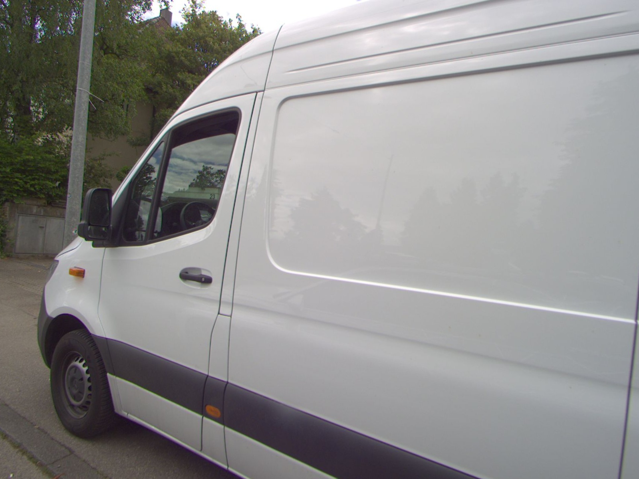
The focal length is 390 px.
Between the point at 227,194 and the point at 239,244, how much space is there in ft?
0.86

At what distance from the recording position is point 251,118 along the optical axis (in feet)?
6.49

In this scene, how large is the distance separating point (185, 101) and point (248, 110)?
1.69ft

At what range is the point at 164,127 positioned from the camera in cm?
232

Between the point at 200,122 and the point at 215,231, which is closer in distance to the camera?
the point at 215,231

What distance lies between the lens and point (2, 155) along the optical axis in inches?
424

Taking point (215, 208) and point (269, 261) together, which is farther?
point (215, 208)

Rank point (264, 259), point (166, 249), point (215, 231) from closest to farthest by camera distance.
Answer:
point (264, 259) < point (215, 231) < point (166, 249)

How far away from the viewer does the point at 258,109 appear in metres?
1.93

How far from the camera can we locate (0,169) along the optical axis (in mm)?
10317

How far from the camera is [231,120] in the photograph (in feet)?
7.28

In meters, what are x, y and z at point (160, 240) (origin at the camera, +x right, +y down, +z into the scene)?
(-0.90, 0.01, 2.24)

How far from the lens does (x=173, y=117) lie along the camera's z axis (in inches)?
90.7

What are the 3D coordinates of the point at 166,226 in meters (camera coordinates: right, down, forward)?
(-0.85, -0.07, 2.17)

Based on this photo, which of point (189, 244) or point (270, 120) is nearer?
point (270, 120)

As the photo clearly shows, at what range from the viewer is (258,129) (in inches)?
75.5

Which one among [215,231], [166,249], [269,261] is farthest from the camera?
[166,249]

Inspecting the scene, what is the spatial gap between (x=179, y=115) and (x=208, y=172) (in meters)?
0.50

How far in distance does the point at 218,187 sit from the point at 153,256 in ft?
1.98

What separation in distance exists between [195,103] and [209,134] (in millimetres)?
282

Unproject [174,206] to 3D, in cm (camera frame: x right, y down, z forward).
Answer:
(-86, -18, 233)

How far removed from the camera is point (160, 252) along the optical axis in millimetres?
2200

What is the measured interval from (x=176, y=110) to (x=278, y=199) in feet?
3.24
